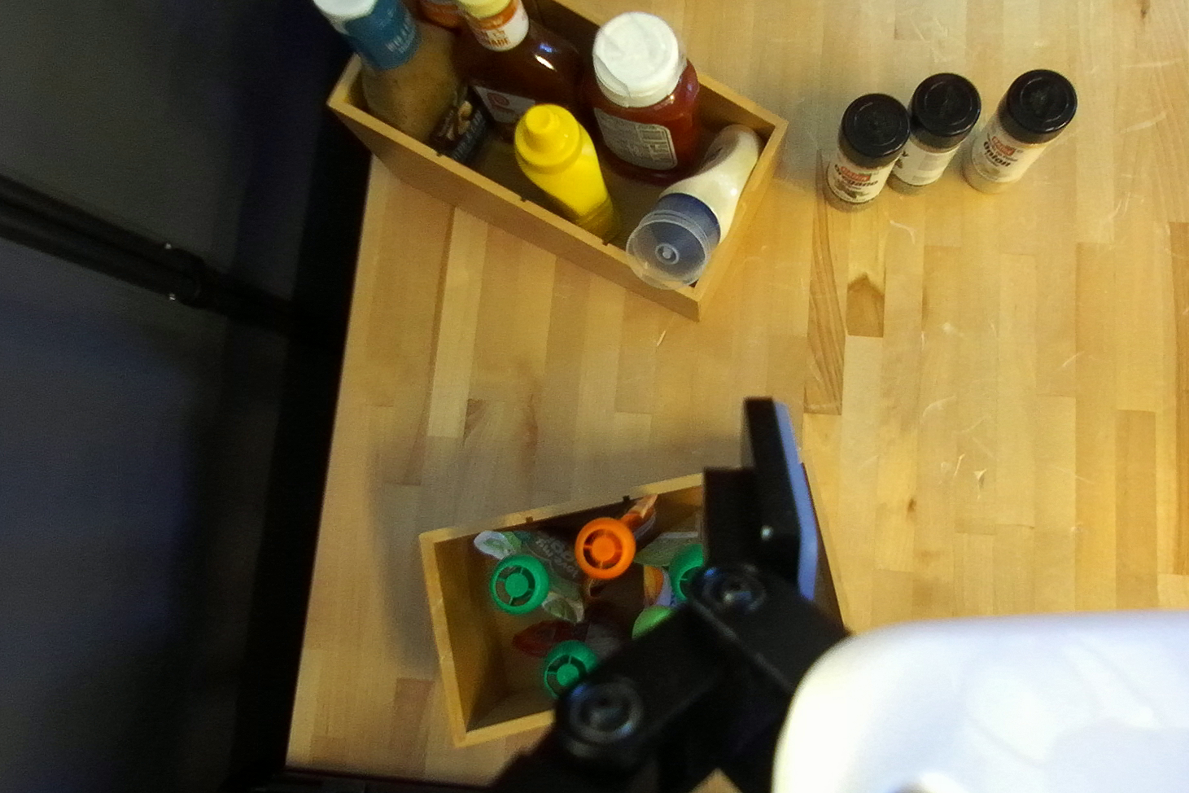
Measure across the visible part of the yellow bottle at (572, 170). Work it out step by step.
True span ≈ 3.9 cm
Edges: (546, 192), (595, 152)
Span in the image = √((595 - 546)² + (192 - 152)²) = 63 px
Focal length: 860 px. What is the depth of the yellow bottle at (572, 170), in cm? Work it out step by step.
Depth = focal length × true span / span in the image = 860 × 3.9 / 63 = 53.2 cm
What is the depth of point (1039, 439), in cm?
62.1
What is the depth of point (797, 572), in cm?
11.2
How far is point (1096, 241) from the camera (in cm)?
64.3
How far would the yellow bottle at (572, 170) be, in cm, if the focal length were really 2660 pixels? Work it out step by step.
Depth = focal length × true span / span in the image = 2660 × 3.9 / 63 = 164.7 cm
